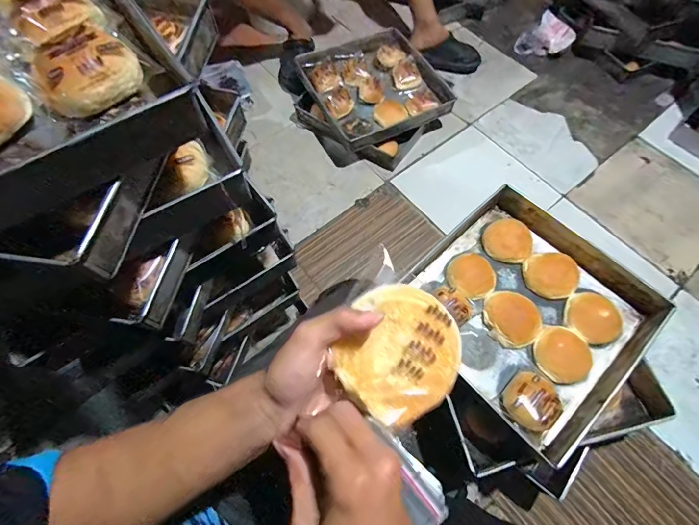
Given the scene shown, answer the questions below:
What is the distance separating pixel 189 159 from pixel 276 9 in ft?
4.526

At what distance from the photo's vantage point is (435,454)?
82.4 centimetres

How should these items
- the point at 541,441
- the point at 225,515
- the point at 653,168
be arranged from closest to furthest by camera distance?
1. the point at 225,515
2. the point at 541,441
3. the point at 653,168

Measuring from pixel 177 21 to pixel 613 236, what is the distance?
121.1 centimetres

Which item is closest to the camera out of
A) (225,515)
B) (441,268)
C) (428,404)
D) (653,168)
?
(428,404)

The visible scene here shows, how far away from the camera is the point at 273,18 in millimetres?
1538

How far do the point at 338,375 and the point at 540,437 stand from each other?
0.590 meters

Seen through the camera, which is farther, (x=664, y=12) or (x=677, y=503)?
(x=664, y=12)

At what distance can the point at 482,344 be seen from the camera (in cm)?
74.7

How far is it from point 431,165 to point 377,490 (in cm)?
114.3

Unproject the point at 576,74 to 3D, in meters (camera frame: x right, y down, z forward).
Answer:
(0.934, -0.773, 1.460)

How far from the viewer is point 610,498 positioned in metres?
0.830

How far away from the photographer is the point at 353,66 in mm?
1264

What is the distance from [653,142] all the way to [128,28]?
1577mm

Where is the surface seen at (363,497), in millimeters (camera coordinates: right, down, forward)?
(8, 140, 212)

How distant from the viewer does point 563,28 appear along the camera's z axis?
142.9 cm

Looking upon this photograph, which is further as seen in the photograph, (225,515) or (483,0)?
(483,0)

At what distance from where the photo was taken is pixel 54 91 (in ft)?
1.184

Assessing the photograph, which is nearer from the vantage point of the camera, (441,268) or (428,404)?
(428,404)

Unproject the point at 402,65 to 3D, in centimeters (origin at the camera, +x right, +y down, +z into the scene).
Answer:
(19.6, -72.6, 130.7)

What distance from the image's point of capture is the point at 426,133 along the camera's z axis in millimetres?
1290

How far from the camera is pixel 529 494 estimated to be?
0.807m

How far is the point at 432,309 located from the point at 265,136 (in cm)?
117.5
